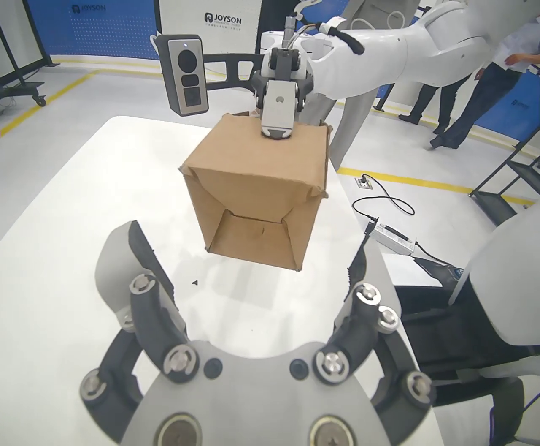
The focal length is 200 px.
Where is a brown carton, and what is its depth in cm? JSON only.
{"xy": [257, 203], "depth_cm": 12.7}
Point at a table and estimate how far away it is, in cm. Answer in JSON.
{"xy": [63, 211], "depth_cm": 30.6}
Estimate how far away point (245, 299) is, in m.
0.274
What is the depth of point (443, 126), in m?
2.328
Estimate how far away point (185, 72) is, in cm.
17.9
